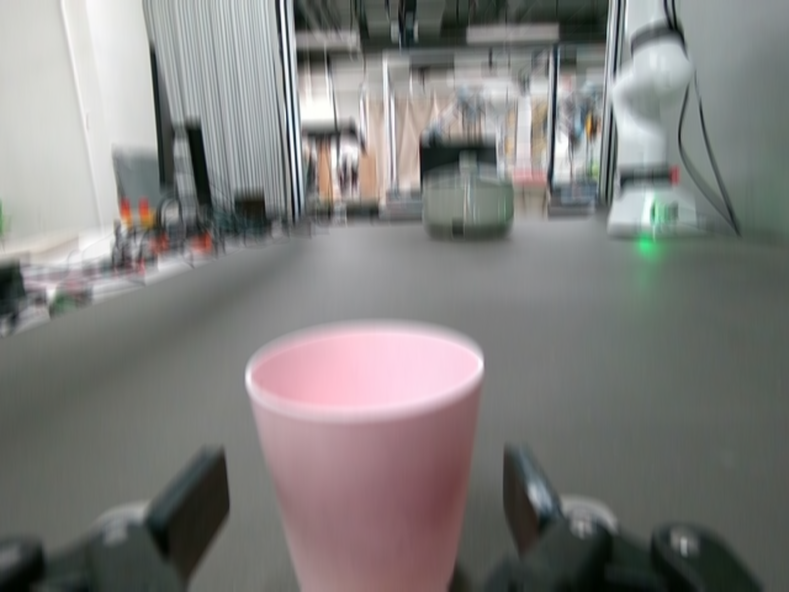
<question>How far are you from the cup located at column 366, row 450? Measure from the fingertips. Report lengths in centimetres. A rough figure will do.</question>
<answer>Around 5 centimeters.</answer>
